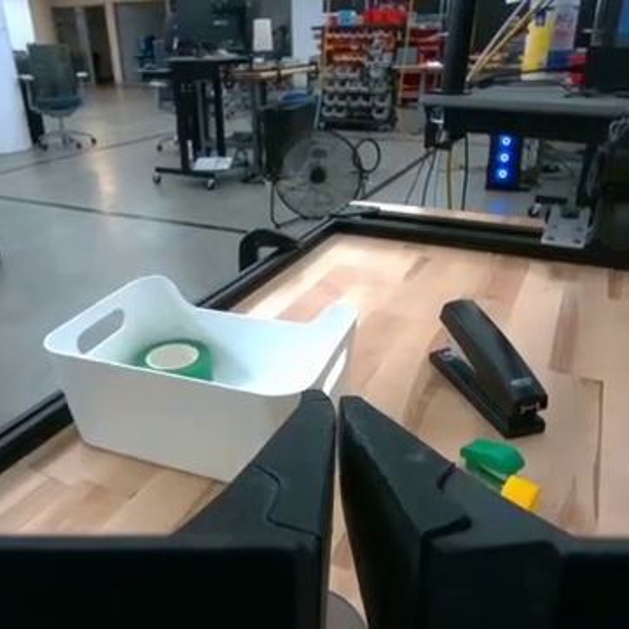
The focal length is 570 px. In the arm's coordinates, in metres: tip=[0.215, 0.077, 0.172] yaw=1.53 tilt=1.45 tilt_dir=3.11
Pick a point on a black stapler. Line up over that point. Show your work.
Black stapler: at (486, 364)
Where the gripper would land: below the image
Offset right in the image ~ 0.134 m
Offset up in the image ~ 0.276 m
Image right, in the arm's axes = (cos(yaw), sin(yaw)) = (cos(1.53), sin(1.53)) = (0.041, 0.999)
Image up, in the arm's axes = (-sin(yaw), cos(yaw)) = (-0.999, 0.041)
Move = offset right * image right + offset up * image up = 0.134 * (0.041, 0.999) + 0.276 * (-0.999, 0.041) = (-0.270, 0.145) m
Goal = tip + move = (0.215, 0.077) + (-0.270, 0.145) = (-0.055, 0.222) m
Length of the move = sqrt((-0.270)**2 + 0.145**2) = 0.306 m
Lined up before the move (within 0.02 m)? 0.306 >= 0.02, so no
